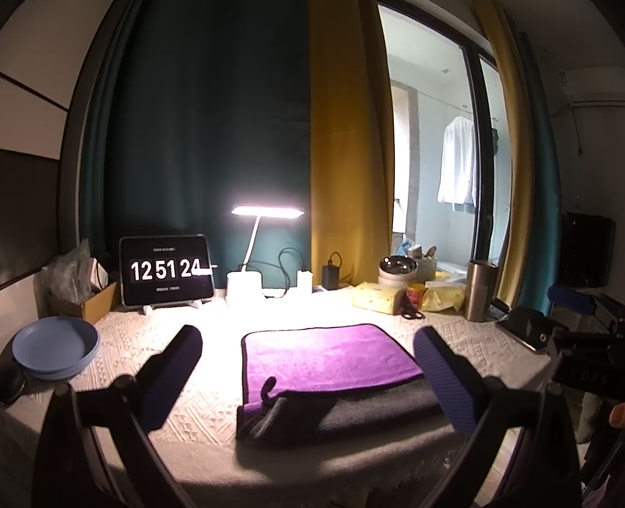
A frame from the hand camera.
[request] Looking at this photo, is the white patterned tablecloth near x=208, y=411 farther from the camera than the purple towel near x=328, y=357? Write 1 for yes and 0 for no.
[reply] 0
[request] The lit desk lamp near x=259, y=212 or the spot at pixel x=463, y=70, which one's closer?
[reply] lit desk lamp near x=259, y=212
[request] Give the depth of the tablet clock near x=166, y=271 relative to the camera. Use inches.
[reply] 22.4
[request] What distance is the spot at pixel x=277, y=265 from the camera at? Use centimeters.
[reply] 72.7
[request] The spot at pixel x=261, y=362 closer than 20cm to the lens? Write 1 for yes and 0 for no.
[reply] 0
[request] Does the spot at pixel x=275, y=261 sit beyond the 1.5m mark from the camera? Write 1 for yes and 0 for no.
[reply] 0
